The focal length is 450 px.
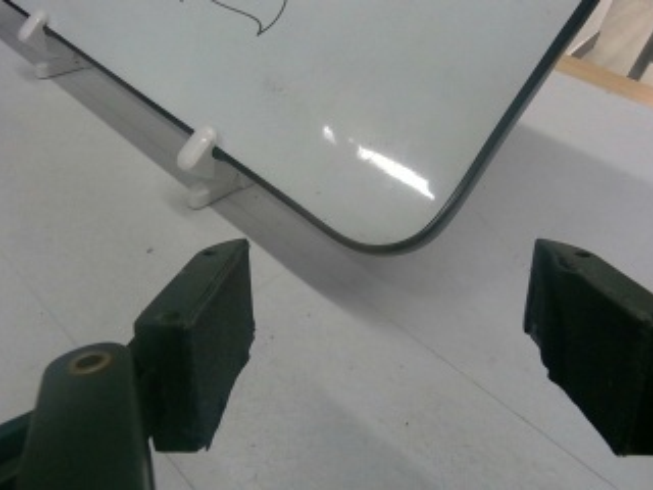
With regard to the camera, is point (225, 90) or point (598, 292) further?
point (225, 90)

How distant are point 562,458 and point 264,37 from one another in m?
0.21

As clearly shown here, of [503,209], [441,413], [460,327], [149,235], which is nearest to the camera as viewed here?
[441,413]

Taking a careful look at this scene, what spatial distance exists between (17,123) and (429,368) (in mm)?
264

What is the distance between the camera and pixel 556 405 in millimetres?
162

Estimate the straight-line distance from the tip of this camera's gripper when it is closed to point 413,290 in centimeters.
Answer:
8.8

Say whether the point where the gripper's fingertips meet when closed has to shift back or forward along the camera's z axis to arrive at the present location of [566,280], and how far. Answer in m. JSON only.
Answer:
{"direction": "back", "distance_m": 0.030}

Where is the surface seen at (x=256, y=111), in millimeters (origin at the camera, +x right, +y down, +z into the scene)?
(-31, -60, 202)

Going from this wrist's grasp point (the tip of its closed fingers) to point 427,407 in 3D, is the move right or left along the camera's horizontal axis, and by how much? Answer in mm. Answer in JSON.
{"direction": "right", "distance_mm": 22}

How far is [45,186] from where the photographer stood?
0.23 metres

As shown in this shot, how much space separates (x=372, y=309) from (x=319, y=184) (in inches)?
2.24

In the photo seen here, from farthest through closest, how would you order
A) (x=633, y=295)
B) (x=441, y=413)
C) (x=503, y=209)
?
1. (x=503, y=209)
2. (x=441, y=413)
3. (x=633, y=295)

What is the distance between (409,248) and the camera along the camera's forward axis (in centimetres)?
16.6

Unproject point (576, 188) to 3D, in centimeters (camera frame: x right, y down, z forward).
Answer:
(14.7, -3.3, 25.2)

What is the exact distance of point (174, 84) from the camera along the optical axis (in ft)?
0.74

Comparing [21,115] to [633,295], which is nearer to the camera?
[633,295]

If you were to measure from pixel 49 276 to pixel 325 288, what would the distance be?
11.6 cm

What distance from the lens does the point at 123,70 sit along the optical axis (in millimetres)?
243

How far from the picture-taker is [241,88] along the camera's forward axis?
20.7cm

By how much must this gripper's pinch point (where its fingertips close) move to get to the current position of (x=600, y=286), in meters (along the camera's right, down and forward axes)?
(0.033, 0.001, -0.038)

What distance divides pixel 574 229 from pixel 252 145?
171mm

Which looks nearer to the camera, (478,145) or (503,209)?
(478,145)

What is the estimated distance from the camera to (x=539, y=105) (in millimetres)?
318

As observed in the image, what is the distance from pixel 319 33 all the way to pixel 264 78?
0.104 feet

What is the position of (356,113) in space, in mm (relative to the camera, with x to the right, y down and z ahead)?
(12, -54, 181)

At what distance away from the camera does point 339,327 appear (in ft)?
0.59

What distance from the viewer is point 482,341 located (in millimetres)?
180
